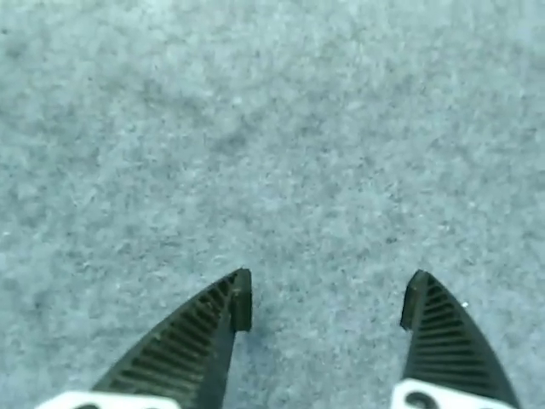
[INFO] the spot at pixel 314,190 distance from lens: 12.8 centimeters
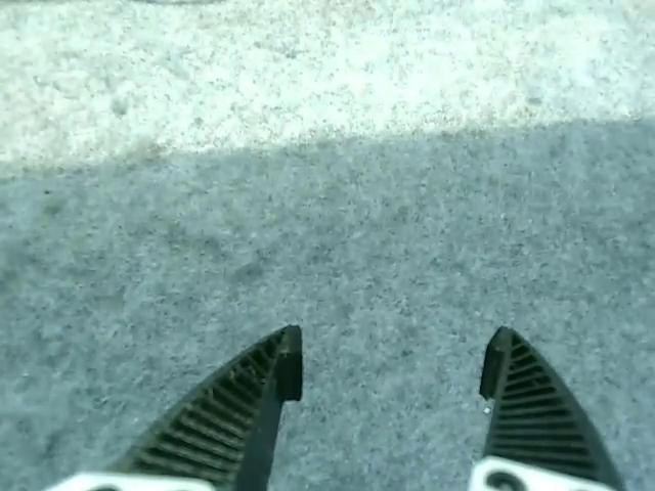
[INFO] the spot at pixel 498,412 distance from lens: 9.2 centimeters
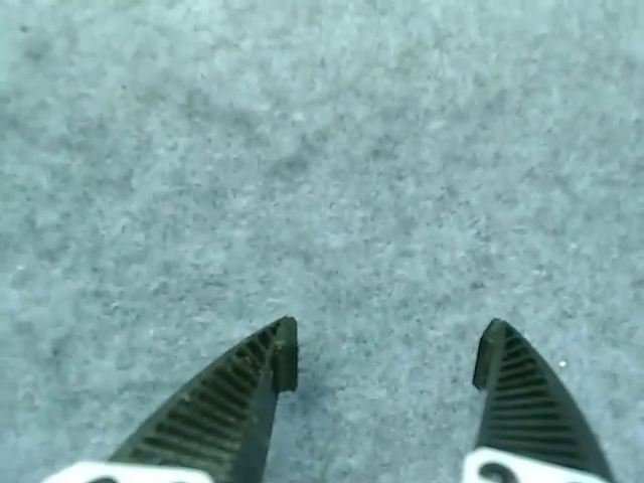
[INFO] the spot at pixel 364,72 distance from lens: 12.9 centimeters
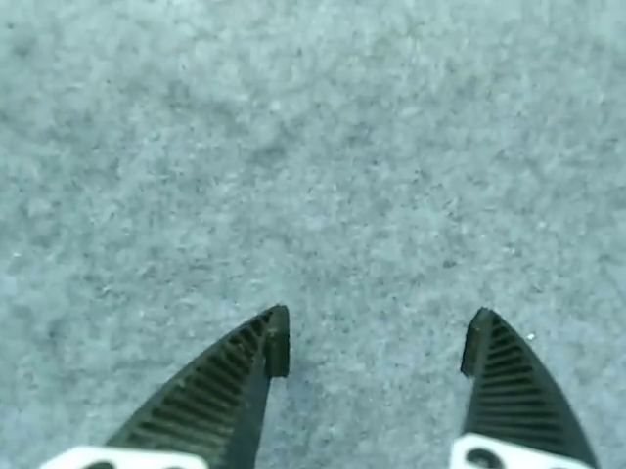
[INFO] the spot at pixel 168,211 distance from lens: 12.7 centimeters
